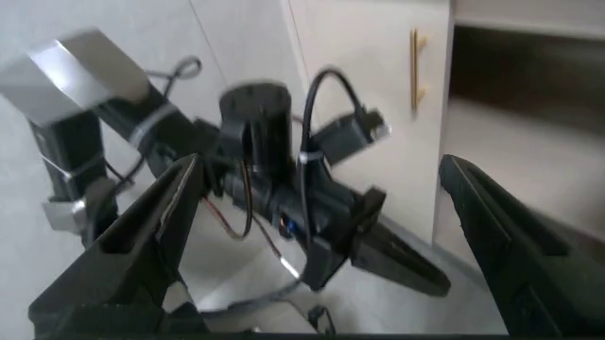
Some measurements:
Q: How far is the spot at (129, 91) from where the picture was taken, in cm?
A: I'd estimate 31.4 cm.
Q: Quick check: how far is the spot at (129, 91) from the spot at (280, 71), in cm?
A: Estimated: 53.8 cm.
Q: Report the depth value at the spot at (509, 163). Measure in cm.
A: The spot at (509, 163) sits about 59.2 cm away.
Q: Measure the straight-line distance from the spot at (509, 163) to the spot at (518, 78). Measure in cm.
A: roughly 28.6 cm
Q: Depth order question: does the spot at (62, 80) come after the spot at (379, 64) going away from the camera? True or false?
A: False.
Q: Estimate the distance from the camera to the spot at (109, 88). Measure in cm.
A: It's 30.4 cm away.
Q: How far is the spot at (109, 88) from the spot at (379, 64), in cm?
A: Around 46.3 cm.
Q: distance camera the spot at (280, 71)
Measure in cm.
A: That's 80.8 cm.
